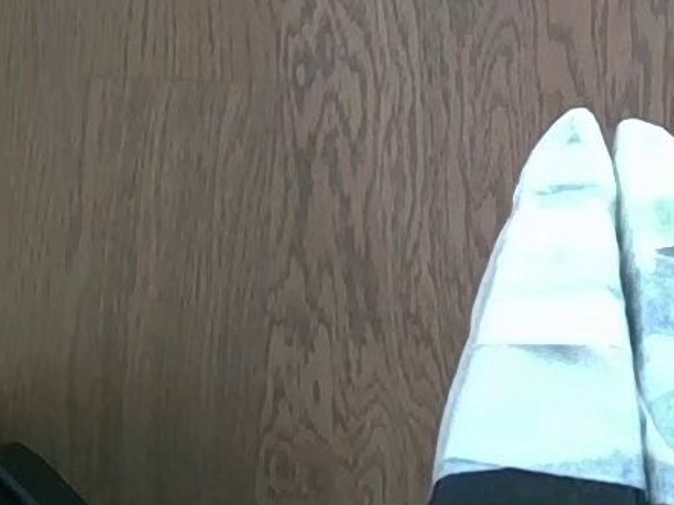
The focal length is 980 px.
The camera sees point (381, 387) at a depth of 649 millimeters.
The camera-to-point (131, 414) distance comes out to 675 millimeters.
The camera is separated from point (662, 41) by 626 millimeters.
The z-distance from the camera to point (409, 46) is 654 millimeters.
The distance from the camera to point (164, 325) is 673 millimeters.
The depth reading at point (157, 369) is 673 millimeters.
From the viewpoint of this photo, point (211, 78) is 674 millimeters away.
